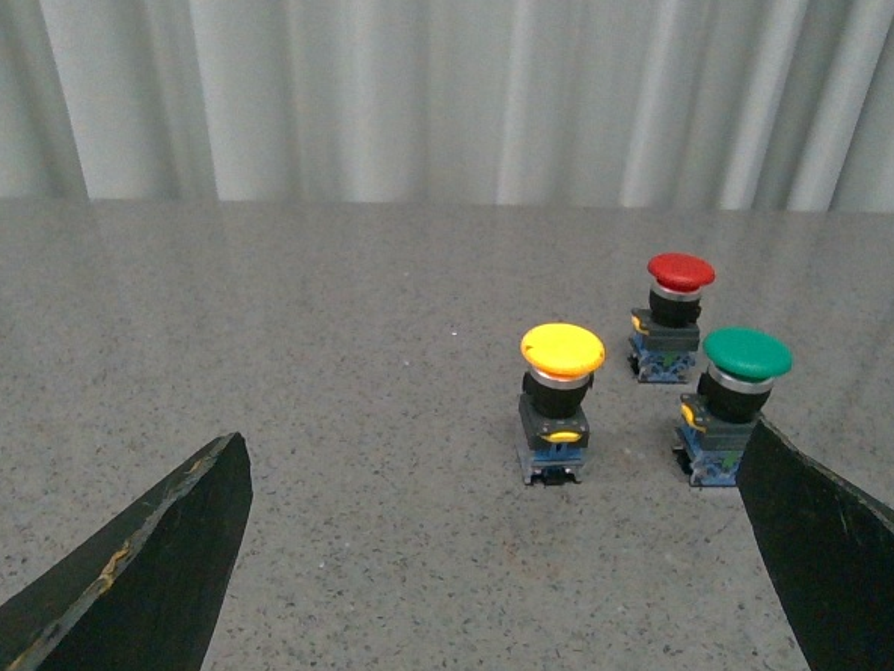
hmm, the green-capped button at (743,353)... left of my hand or right?
Answer:
right
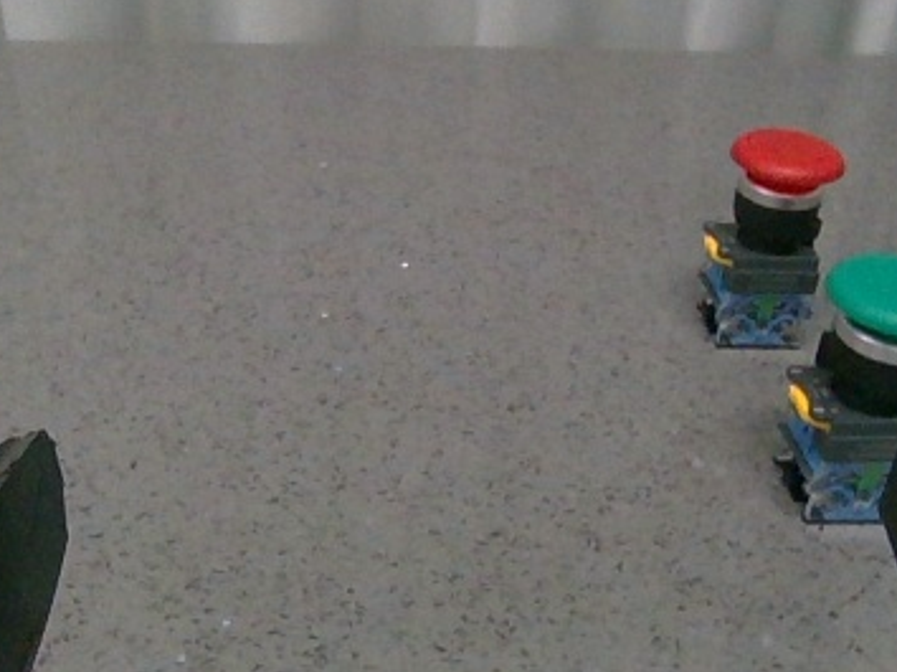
hmm, the red-capped button at (781,158)... left of my hand or right?
Answer:
right
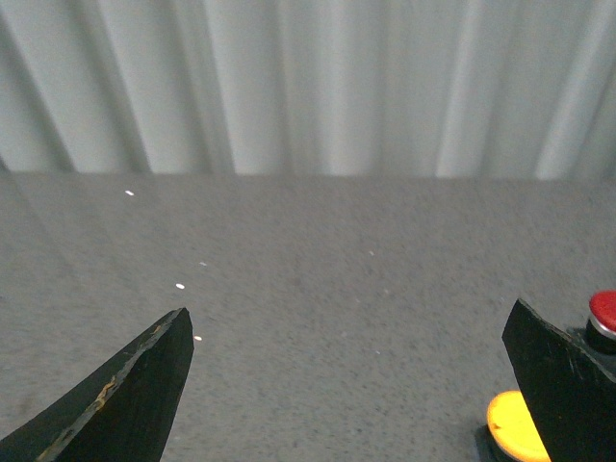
hmm, the red-capped button at (602,303)... left of my hand or right?
Answer:
right
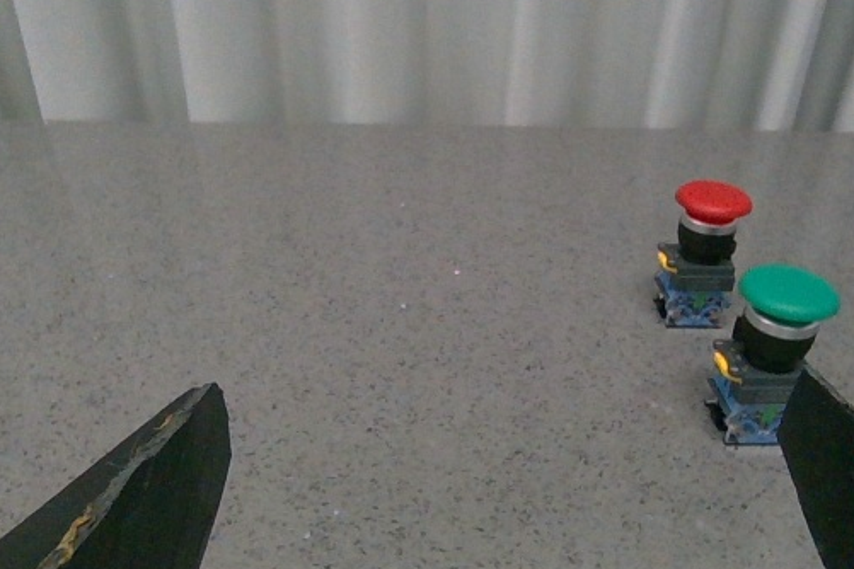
hmm, the red-capped button at (715,203)... left of my hand or right?
Answer:
right
